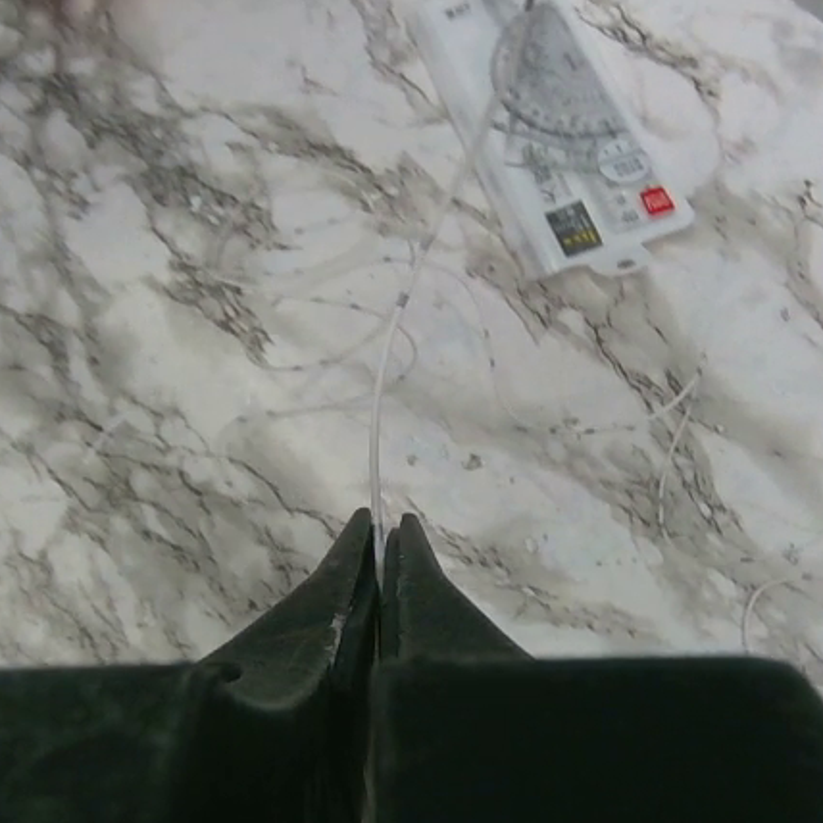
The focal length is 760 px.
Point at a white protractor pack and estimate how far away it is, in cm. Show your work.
Pixel: (577, 191)
Opposite edges: (475, 168), (616, 89)
Size in the image = √((616 - 475)² + (168 - 89)²) = 162 px
Physical size ≈ 8.1 cm
Depth = focal length · physical size / size in the image = 760 · 8.1 / 162 = 38.0 cm
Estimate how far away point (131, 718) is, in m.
0.03
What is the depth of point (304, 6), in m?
0.40
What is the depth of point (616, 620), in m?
0.29
